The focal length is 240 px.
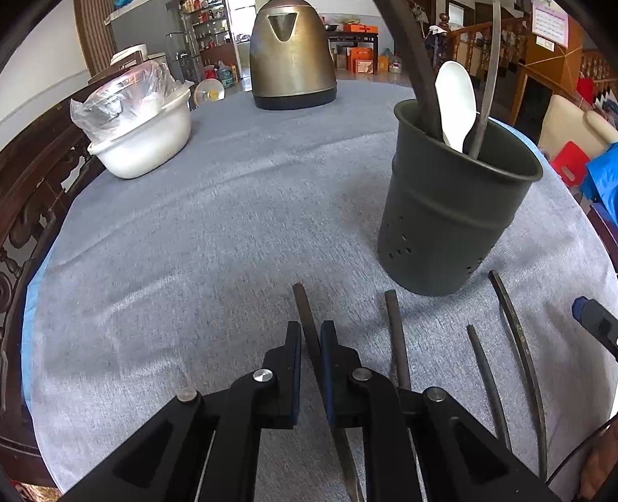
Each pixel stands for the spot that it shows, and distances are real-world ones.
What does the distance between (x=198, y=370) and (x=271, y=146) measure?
252 mm

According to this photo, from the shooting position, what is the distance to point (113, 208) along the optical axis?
24.0cm

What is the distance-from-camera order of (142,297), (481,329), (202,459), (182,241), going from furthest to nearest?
(182,241), (142,297), (481,329), (202,459)

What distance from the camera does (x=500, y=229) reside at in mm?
86

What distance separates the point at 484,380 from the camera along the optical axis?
4.06 inches

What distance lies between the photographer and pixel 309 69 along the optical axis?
31.2cm

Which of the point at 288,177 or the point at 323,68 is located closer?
the point at 288,177

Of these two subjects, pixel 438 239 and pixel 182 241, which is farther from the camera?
pixel 182 241

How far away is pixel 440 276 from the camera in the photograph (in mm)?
121

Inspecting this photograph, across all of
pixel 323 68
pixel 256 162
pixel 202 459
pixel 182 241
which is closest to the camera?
pixel 202 459

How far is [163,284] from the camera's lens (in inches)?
6.38

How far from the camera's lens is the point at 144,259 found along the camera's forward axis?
0.180m

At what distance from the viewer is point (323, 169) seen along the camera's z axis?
0.766ft

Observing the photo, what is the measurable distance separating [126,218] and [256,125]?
0.731 feet

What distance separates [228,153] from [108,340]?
0.245 metres

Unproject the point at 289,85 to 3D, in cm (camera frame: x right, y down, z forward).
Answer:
(-3.0, -26.6, 32.4)

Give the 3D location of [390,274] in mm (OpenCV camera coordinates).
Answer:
(52, 14, 149)

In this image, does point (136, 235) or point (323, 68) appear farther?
point (323, 68)

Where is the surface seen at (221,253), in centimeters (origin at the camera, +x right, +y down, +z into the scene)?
(-6.6, 0.1, 17.7)

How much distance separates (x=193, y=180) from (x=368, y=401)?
269 millimetres

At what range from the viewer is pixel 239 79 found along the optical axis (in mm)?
3225

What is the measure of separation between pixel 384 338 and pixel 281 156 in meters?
0.214

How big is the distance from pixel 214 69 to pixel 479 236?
421.2cm
